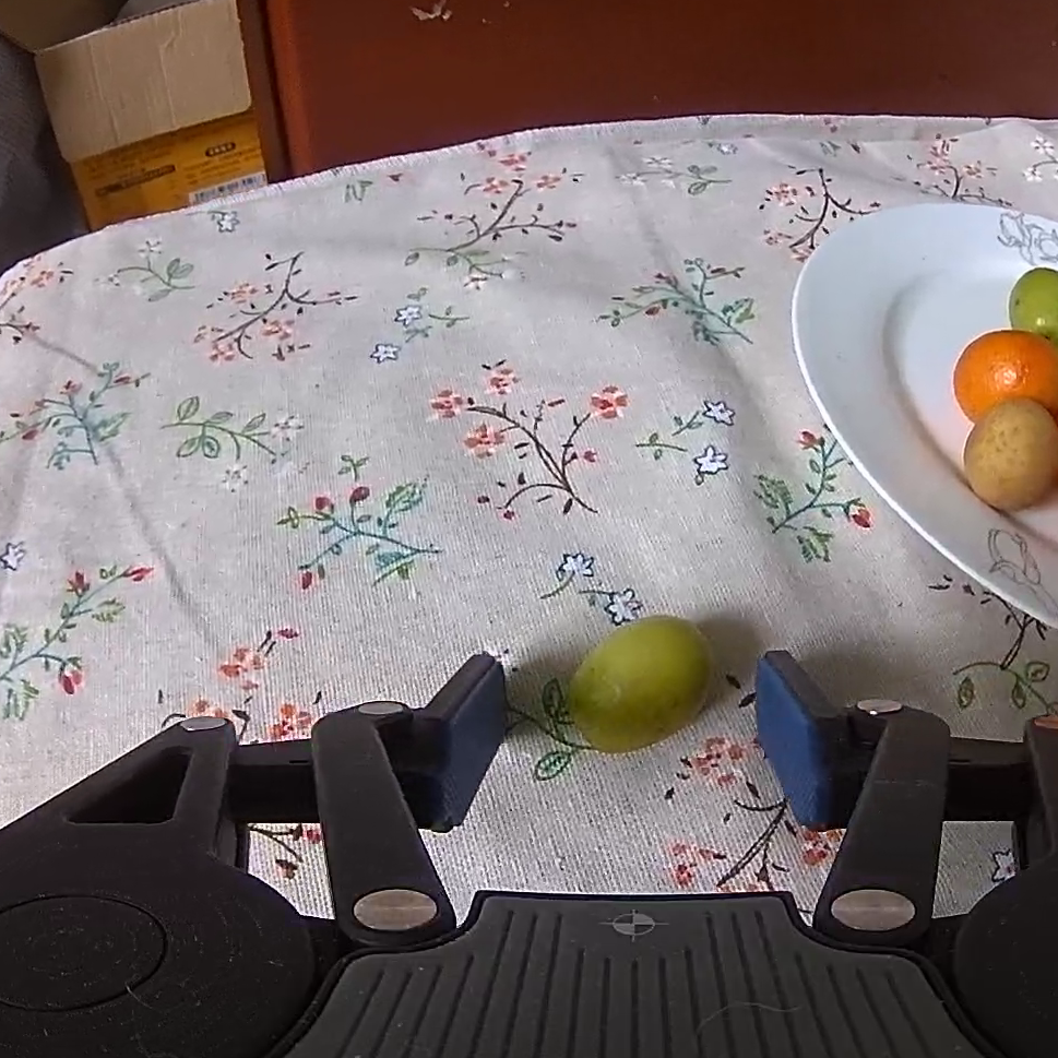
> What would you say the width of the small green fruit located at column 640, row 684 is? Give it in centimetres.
3
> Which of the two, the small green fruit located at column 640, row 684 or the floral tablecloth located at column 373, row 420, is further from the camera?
floral tablecloth
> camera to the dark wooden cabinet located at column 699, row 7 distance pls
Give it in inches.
11
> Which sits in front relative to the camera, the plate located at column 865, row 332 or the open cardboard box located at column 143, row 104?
plate
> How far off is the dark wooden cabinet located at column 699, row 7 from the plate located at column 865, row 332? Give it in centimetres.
16
